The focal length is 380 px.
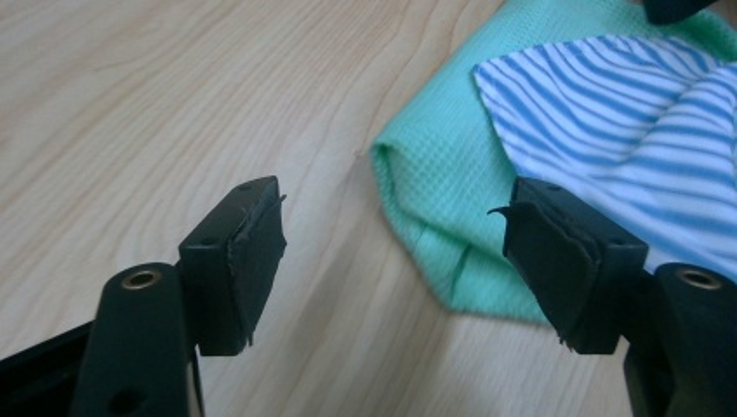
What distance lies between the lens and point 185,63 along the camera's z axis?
169 mm

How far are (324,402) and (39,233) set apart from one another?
0.114 metres

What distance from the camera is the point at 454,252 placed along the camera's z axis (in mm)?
117

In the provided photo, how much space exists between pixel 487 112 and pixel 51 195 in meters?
0.157

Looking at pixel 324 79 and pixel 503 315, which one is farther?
pixel 324 79

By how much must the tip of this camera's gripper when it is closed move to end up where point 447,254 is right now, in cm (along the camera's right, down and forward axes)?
(1.6, 1.3, 1.0)

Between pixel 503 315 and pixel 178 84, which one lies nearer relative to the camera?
pixel 503 315

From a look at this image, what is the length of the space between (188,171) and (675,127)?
17.3 centimetres

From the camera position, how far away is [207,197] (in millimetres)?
140

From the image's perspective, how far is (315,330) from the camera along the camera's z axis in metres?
0.120

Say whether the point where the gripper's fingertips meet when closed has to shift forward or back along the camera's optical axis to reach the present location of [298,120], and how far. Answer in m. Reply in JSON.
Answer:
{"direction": "forward", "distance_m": 0.046}

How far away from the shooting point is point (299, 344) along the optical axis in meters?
0.118

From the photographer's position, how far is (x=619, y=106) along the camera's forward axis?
0.480 feet

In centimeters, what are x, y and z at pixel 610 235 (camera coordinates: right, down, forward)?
(4.5, 0.5, 7.0)

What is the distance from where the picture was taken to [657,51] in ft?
0.553

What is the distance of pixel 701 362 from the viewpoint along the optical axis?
2.00 inches

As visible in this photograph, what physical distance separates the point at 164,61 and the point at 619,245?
0.610 ft

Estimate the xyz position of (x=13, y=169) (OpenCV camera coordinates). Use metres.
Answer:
(-0.134, -0.015, 0.141)

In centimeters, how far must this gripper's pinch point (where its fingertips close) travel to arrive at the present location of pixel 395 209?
1.8

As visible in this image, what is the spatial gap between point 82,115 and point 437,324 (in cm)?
16.2

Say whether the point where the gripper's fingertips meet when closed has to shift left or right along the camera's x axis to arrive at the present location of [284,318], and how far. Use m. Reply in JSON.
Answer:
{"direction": "left", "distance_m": 0.037}

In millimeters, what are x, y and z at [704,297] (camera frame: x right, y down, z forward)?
(55, 15, 62)

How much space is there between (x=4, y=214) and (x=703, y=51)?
0.298 meters

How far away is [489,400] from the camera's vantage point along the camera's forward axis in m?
0.113

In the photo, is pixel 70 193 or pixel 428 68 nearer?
pixel 70 193
